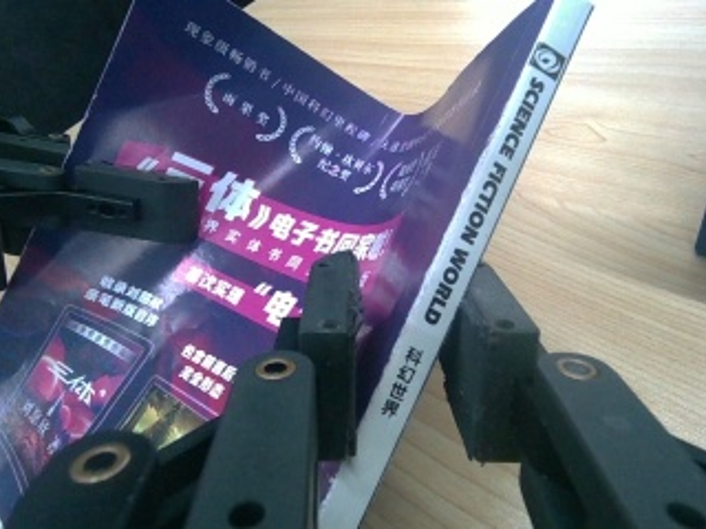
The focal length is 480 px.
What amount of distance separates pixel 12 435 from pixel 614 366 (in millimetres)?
204

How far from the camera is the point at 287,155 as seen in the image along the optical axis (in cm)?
17.0

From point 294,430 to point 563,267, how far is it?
0.172 m

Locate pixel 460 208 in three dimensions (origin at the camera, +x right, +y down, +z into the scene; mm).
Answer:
(17, -9, 74)

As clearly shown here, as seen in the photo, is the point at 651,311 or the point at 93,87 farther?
the point at 93,87

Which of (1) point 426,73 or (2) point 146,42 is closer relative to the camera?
(2) point 146,42

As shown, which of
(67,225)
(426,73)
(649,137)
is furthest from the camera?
(426,73)

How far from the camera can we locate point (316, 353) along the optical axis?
7.3 centimetres

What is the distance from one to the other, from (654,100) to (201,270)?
0.244 metres

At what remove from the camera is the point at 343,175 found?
6.38 inches

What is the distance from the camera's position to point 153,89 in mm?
171

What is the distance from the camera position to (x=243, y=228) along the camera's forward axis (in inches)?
6.51

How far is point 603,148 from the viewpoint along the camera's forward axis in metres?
0.238

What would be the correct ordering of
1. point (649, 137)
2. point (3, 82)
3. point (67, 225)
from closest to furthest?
point (67, 225) → point (649, 137) → point (3, 82)

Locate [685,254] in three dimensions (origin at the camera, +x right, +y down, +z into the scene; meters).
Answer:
(0.130, -0.004, 0.186)

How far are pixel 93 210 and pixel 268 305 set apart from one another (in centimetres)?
7.0

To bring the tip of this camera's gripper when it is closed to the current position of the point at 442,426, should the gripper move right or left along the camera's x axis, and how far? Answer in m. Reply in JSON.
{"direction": "right", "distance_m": 0.022}

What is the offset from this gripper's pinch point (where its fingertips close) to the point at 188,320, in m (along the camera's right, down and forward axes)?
(-0.063, 0.012, 0.044)

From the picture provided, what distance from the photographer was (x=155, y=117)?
17.2cm

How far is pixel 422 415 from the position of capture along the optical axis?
0.575ft

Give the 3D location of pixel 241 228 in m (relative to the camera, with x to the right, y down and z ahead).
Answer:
(-0.038, -0.013, 0.166)

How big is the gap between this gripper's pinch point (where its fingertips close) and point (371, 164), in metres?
0.061

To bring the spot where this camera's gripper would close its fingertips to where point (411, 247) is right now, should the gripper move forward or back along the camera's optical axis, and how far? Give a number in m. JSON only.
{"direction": "back", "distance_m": 0.023}

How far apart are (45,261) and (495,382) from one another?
0.571 feet

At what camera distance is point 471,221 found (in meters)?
0.074

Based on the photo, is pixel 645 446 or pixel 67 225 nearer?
pixel 645 446
